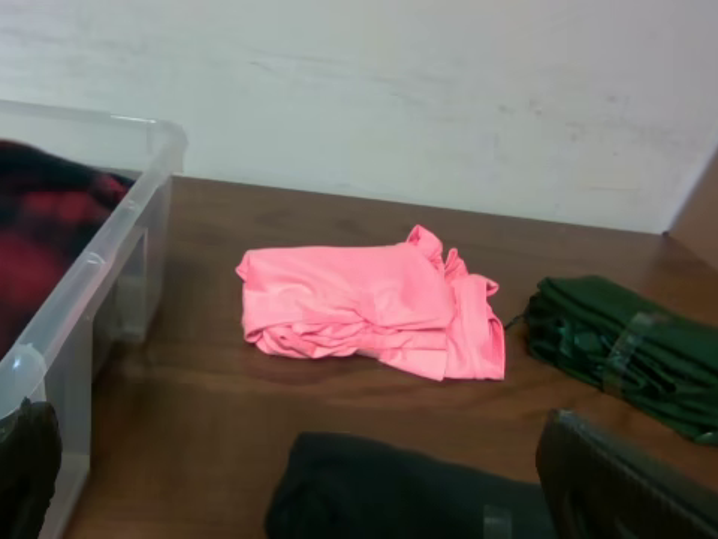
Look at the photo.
[request] Teleop check — nudging the hand 400 mm forward, would it still be short of the green garment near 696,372?
[reply] no
[request] For a student exercise: find the displacement, in the gripper frame, from the fingertips to the dark cloth near 364,488. Answer in millimeters. No need to be exact.
[reply] 33 right, 134 down, 106 forward
[request] What is the lateral distance, with direction, from the gripper tips to the green garment, in millimeters? No need to be exact.
[reply] 271 right
